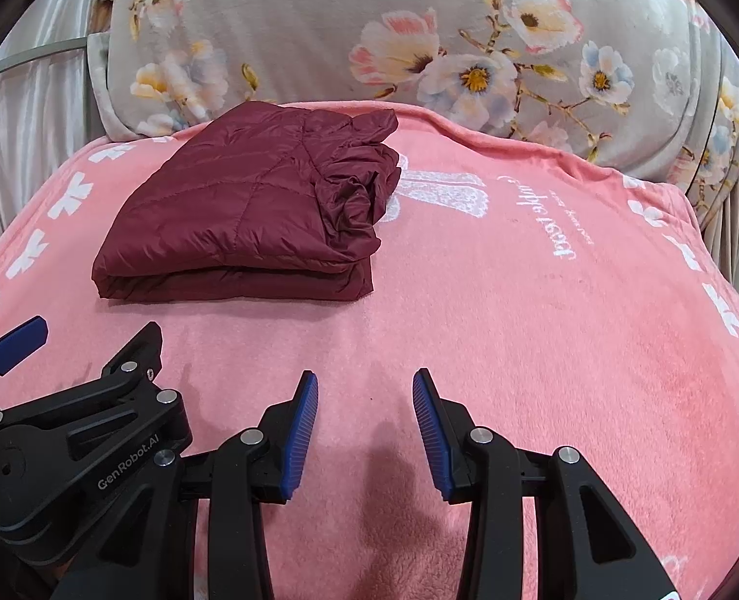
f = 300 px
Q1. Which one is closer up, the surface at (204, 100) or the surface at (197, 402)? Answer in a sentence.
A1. Measured from the camera, the closer of the surface at (204, 100) and the surface at (197, 402) is the surface at (197, 402).

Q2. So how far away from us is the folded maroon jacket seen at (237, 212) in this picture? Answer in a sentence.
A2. The camera is separated from the folded maroon jacket seen at (237, 212) by 17.6 cm.

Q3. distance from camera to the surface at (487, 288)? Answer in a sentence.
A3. From the viewpoint of this photo, the surface at (487, 288) is 22.7 cm away.

